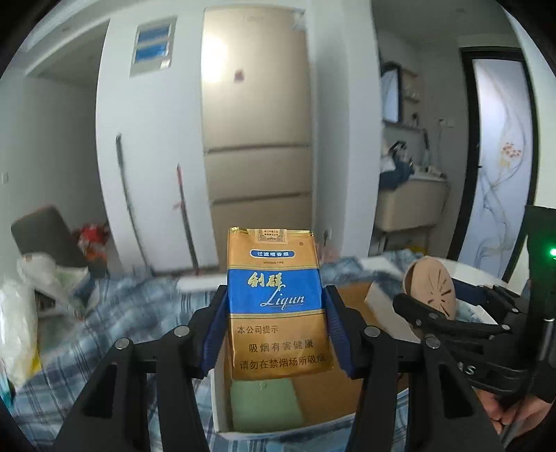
### Estimate depth: the open cardboard box located at 222,400. In metres, please. Just the number.
0.162

### Guess how far the green card located at 266,405 is from the lens. In metres, please. Just the number.
0.170

### How far from the open cardboard box located at 222,400 is pixel 447,144, in metres? Just the number.
2.240

### Tell me how far into the scene the fridge located at 257,139 sits, measured from the camera. In metres, please. Just the number.
0.911

### Of pixel 271,171 and the disc located at 431,292, which is a longer way from the camera?
pixel 271,171

### How far from the camera would you say pixel 311,132 is, in metres? Just the number.
0.948

